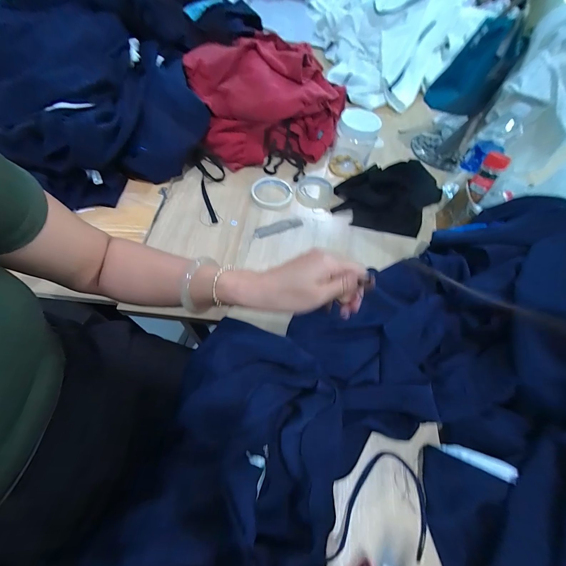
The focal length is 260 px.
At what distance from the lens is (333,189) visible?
623 mm

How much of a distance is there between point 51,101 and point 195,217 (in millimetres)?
334

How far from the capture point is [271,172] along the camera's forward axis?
0.652 meters

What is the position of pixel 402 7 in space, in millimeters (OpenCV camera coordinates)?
(371, -853, 805)

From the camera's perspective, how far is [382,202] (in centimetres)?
60.5

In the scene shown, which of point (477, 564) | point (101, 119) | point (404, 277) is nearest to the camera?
point (477, 564)

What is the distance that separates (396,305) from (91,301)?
0.501 meters

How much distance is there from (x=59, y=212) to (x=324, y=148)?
2.010ft

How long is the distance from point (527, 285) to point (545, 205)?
0.605 ft

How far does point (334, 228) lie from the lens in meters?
0.542

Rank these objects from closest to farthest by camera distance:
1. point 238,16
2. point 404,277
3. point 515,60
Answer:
point 404,277
point 515,60
point 238,16

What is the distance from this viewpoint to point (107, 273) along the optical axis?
30.8 cm

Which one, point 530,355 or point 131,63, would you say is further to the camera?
point 131,63

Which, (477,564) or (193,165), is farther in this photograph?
(193,165)

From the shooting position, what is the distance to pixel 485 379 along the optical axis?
32.0 cm

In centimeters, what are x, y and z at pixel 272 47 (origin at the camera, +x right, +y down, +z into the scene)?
(-2.4, -56.5, 62.4)

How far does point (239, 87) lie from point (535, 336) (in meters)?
0.681

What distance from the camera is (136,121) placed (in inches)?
20.49

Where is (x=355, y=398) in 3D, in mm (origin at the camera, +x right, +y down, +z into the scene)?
(95, 151, 342)

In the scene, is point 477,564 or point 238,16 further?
point 238,16

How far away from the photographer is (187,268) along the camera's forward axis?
305mm

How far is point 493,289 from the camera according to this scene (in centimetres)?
34.3

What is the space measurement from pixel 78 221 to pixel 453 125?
990mm
